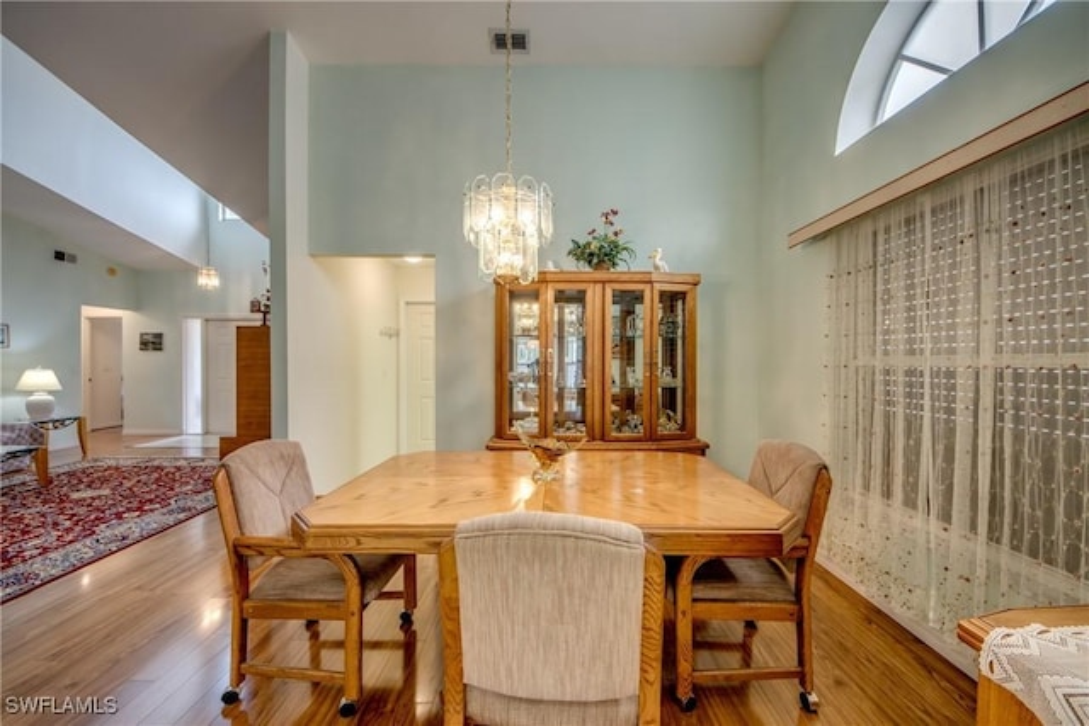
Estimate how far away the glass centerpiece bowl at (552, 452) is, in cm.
178.8
